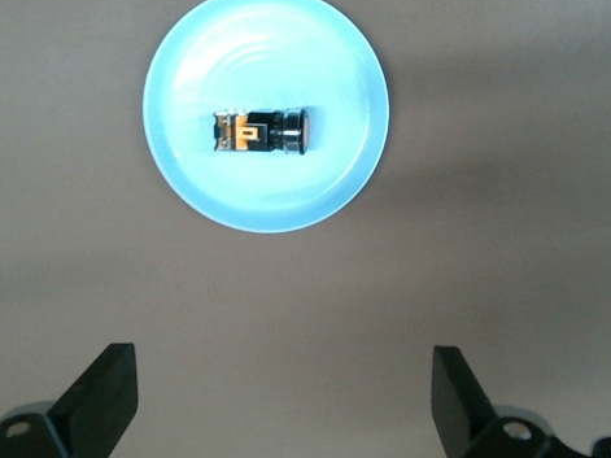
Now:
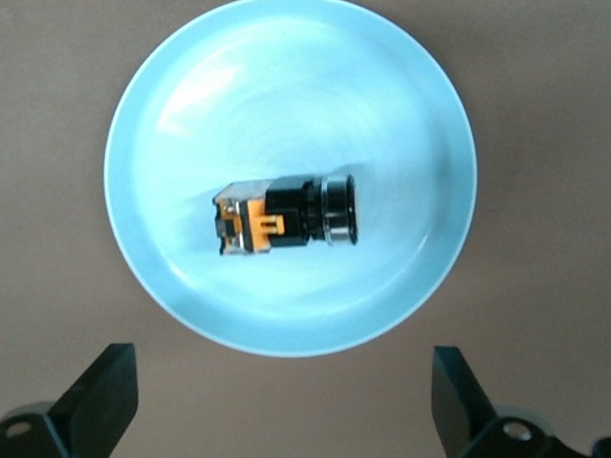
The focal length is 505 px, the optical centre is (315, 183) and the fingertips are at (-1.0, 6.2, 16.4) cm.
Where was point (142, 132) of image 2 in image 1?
[170, 68]
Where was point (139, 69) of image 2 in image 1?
[176, 24]
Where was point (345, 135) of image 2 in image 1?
[306, 85]
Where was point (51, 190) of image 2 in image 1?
[105, 100]
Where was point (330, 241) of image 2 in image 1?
[286, 151]
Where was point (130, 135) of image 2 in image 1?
[163, 69]
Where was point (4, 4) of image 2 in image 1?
out of view
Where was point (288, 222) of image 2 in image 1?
[260, 133]
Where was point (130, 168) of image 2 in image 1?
[160, 91]
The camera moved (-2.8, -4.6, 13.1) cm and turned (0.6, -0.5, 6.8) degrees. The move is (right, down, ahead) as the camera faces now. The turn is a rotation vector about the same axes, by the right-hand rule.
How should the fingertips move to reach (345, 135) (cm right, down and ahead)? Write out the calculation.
Match in image 1: (306, 85)
Lens distortion: small
Corrected for the turn = (306, 85) rotated by (-0.6, 0.5, -6.8) degrees = (299, 92)
Shift in x = 299 - 345 = -46 px
Pixels from centre = 299 - 315 = -16 px
Depth = (focal length · move right - pixels from centre · move ahead) / shift = (505 · (-2.8) - (-16) · 13.1) / (-46) = (-1414 - (-209.6)) / (-46) = -1204.4 / (-46) = 26.2 cm
Right of the camera = (x - centre x) · depth / focal length = (345 - 315) · 26.2 / 505 = 1.6 cm
Down from the camera = (y - centre y) · depth / focal length = (135 - 183) · 26.2 / 505 = -2.5 cm
From the fingertips = (right, down, depth) - fingertips = (1.6, -2.5, 26.2) - (-1.0, 6.2, 16.4) = (2.6, -8.7, 9.8) cm
Would closing now pinch that exact spot? no
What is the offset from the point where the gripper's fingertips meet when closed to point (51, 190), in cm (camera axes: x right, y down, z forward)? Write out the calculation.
Match in image 1: (105, 100)
Lens distortion: small
Corrected for the turn = (105, 100) rotated by (-0.6, 0.5, -6.8) degrees = (102, 131)
Shift in y = 131 - 190 = -59 px
Pixels from centre = 131 - 183 = -52 px
Depth = (focal length · move down - pixels from centre · move ahead) / shift = (505 · (-4.6) - (-52) · 13.1) / (-59) = (-2323 - (-681.2)) / (-59) = -1641.8 / (-59) = 27.8 cm
Right of the camera ≈ -14.7 cm
Down from the camera ≈ 0.4 cm
From the fingertips = (right, down, depth) - fingertips = (-14.7, 0.4, 27.8) - (-1.0, 6.2, 16.4) = (-13.7, -5.8, 11.4) cm
Would closing now pinch that exact spot? no
